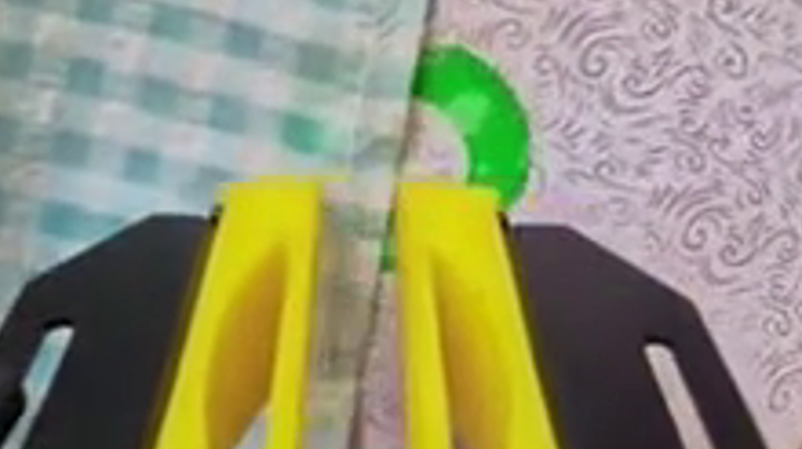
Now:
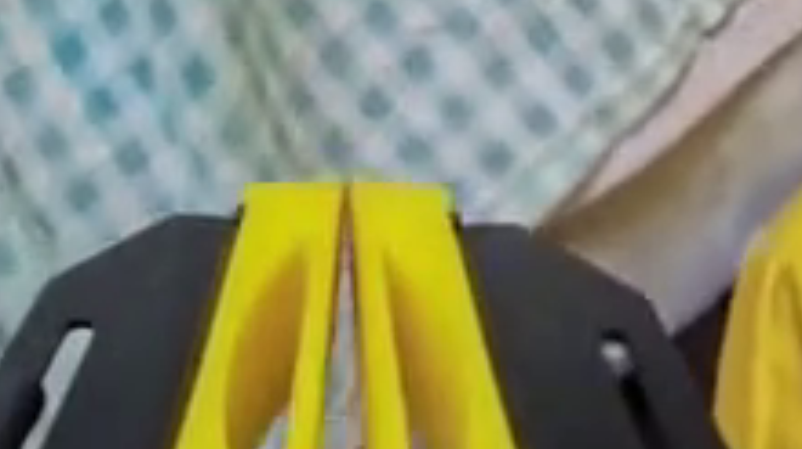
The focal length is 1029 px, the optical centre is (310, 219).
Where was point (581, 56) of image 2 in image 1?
hidden
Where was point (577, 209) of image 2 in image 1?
out of view
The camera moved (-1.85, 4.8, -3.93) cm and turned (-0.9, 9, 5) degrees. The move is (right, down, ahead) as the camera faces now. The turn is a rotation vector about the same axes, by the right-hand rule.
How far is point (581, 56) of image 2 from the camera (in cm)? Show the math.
Match in image 1: hidden, so can't triangulate
Depth ≈ 20.7 cm
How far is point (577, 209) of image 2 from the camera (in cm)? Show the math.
Match in image 1: out of view, so can't triangulate
Depth ≈ 21.9 cm
